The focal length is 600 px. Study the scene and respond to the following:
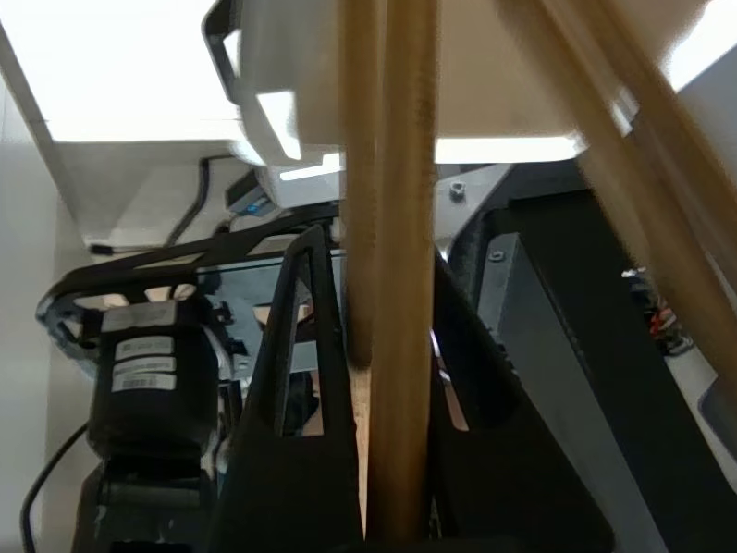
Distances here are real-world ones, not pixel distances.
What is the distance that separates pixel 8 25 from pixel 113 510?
27.99 inches

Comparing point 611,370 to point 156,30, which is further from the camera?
point 156,30

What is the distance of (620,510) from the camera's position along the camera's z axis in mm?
319

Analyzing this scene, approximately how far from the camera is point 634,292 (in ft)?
1.174

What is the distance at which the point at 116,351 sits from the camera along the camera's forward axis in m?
0.389

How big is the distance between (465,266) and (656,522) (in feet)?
0.627

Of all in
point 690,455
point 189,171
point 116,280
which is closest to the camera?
point 690,455

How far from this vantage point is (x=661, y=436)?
1.012 feet

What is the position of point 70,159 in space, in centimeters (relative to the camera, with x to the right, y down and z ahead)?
(-54.1, -21.2, 103.4)

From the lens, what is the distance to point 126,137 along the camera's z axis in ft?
3.315

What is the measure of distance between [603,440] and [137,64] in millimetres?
829

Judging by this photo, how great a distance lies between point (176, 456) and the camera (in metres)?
0.369

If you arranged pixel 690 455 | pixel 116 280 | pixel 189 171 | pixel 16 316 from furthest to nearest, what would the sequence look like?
pixel 189 171, pixel 16 316, pixel 116 280, pixel 690 455

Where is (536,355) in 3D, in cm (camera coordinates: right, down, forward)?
(10.7, 5.1, 39.9)

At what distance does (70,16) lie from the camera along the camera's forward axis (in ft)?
2.523

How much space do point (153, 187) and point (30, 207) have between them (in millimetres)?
329

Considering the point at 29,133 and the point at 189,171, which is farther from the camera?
the point at 189,171

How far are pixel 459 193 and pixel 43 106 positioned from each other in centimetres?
79.6

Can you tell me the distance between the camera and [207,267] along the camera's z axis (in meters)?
0.385

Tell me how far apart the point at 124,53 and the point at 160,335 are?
0.620 meters

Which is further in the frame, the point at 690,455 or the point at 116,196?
the point at 116,196

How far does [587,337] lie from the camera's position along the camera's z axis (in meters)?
0.342

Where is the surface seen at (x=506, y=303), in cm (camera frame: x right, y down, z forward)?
(9.6, 1.9, 43.8)
